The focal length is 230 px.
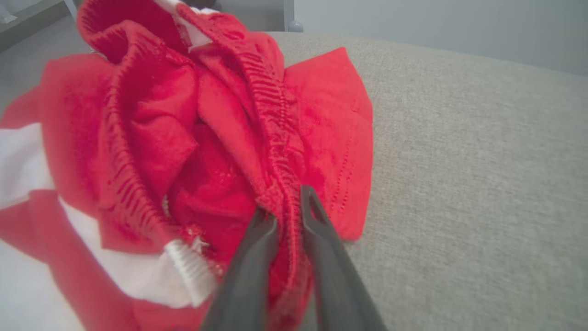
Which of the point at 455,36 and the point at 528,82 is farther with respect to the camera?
the point at 455,36

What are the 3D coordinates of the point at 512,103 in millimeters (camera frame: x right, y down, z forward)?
(192, -49, 189)

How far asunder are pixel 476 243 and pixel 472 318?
0.037 metres

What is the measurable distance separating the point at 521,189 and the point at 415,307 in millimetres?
104

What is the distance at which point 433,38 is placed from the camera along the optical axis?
44.7 centimetres

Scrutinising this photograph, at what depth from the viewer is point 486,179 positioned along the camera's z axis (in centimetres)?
14.1

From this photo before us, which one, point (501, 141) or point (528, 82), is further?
point (528, 82)

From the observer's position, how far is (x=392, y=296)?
10.8cm

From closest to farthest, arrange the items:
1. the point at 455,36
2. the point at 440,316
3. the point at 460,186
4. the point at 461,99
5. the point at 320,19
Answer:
1. the point at 440,316
2. the point at 460,186
3. the point at 461,99
4. the point at 455,36
5. the point at 320,19

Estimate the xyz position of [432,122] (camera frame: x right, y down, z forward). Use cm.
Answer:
(10.9, -2.9, 17.6)

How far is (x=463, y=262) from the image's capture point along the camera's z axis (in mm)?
114

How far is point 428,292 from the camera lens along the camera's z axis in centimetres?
10.7

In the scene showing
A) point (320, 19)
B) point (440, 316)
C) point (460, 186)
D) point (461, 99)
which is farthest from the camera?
point (320, 19)

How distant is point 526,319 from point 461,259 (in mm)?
36

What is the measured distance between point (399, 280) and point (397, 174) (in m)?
0.063

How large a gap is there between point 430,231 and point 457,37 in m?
0.480

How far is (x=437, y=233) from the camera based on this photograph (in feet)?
0.404

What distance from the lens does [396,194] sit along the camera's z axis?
138 millimetres

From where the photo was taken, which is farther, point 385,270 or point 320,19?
point 320,19

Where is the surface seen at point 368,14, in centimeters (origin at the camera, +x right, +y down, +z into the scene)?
(15.8, -30.3, 46.4)

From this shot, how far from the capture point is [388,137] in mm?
167

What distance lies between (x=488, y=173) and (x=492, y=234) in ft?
0.145

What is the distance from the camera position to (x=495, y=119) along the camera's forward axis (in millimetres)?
176
